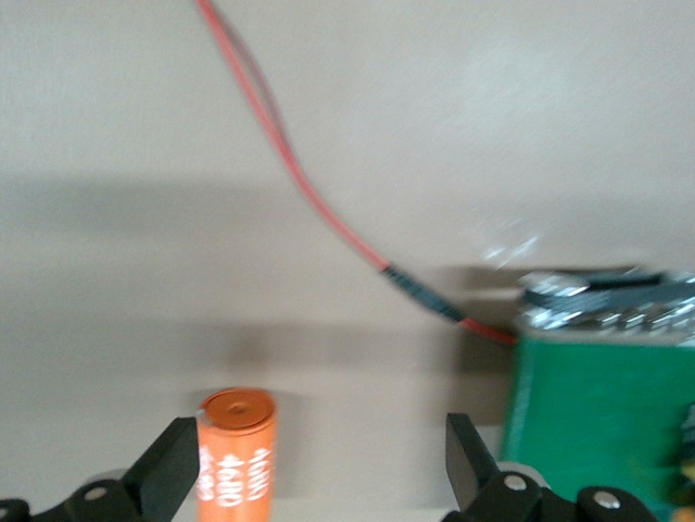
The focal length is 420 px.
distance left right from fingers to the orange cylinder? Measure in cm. left: 5.6
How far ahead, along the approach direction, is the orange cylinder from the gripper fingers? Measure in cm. 7.6
